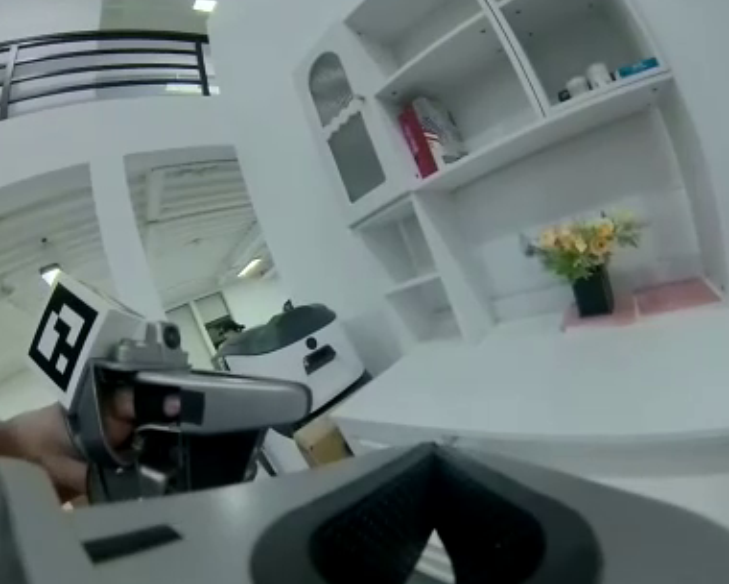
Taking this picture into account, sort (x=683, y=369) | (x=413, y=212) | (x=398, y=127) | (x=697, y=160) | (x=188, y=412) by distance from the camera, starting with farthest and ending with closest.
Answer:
(x=413, y=212), (x=398, y=127), (x=697, y=160), (x=683, y=369), (x=188, y=412)

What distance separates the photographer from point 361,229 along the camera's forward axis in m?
1.035

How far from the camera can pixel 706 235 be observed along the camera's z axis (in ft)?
1.247

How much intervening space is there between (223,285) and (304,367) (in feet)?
15.035

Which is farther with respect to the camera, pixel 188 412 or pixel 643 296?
pixel 643 296

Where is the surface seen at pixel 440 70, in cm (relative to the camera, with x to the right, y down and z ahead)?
(18.8, -66.6, 73.0)

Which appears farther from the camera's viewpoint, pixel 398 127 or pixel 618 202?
pixel 398 127

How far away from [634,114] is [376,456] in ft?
3.183

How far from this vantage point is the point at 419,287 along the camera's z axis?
114.5cm

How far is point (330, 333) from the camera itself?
1352 mm

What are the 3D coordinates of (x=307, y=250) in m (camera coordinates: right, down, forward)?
(-0.328, -0.236, 1.706)

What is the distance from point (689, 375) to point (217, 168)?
317.0cm

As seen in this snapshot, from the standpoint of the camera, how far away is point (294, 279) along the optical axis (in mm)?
1927

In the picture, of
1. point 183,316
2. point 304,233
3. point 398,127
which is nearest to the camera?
point 398,127

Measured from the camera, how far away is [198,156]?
198.2cm

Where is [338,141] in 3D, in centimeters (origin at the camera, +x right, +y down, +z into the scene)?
(-10.4, -50.9, 95.2)

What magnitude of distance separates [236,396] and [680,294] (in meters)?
0.889

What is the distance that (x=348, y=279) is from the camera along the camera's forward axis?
1.513 meters

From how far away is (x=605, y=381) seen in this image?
380 mm

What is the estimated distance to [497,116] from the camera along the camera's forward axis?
77.6 cm

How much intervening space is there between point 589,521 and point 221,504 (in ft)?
0.299

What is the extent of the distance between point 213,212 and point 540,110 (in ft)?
11.873

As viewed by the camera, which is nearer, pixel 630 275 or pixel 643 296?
pixel 643 296
